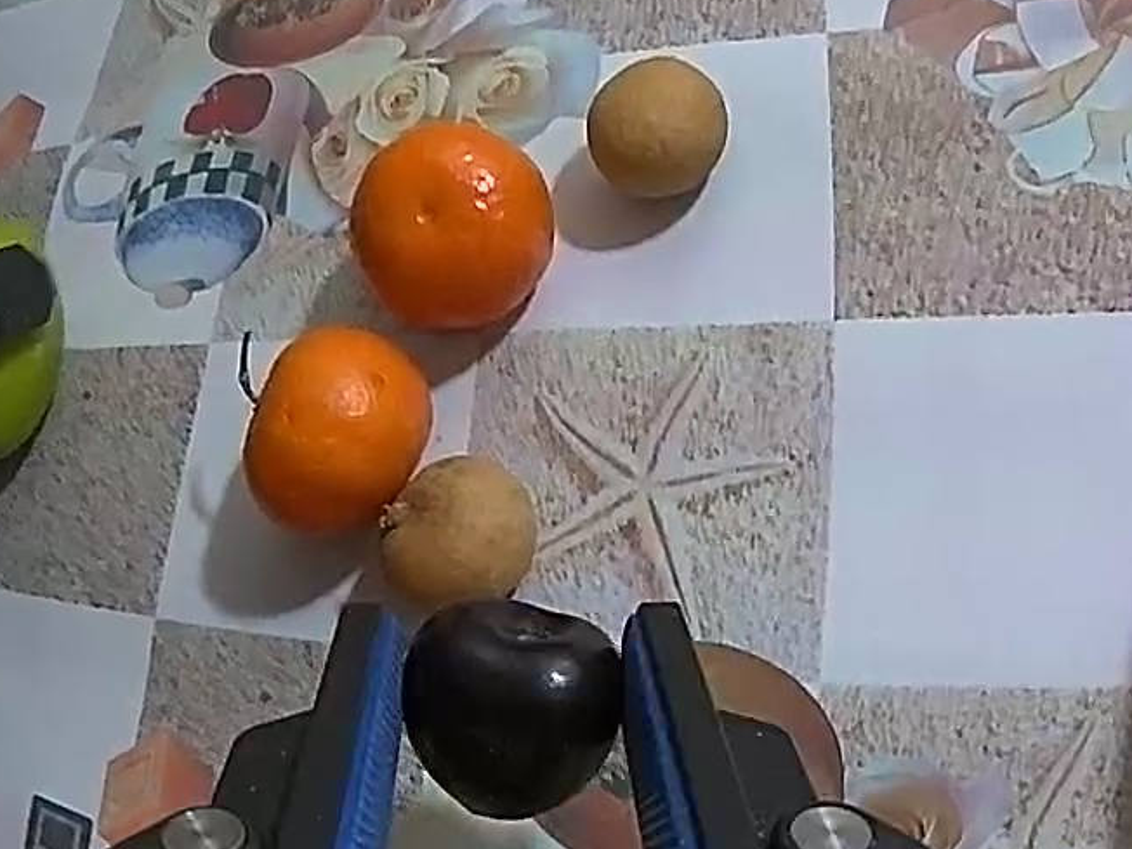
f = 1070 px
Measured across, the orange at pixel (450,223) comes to 0.036 m.
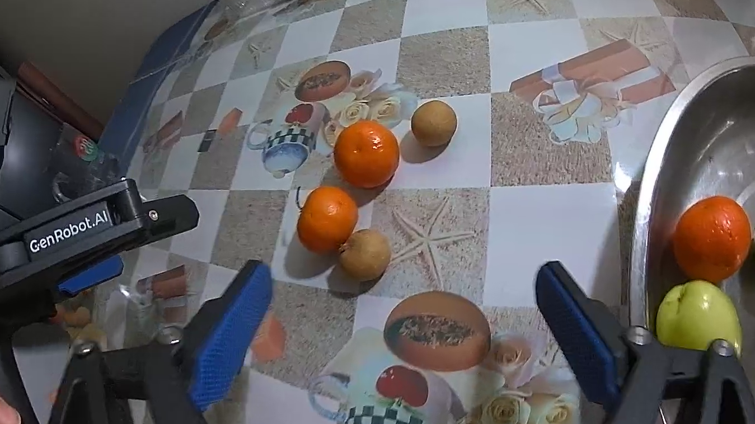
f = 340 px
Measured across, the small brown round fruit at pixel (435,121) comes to 0.025 m.
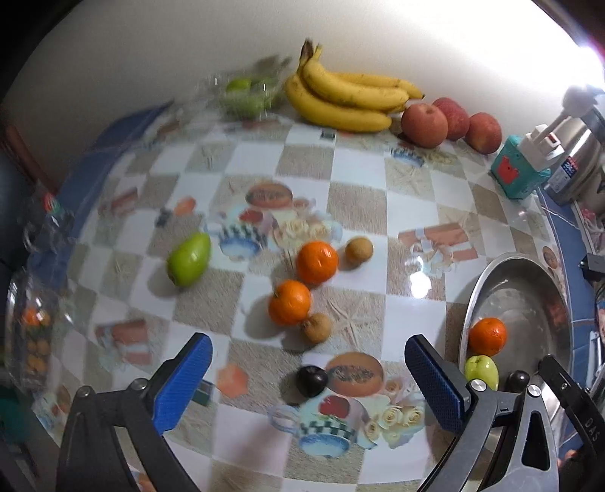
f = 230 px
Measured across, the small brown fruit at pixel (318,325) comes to 0.023 m.
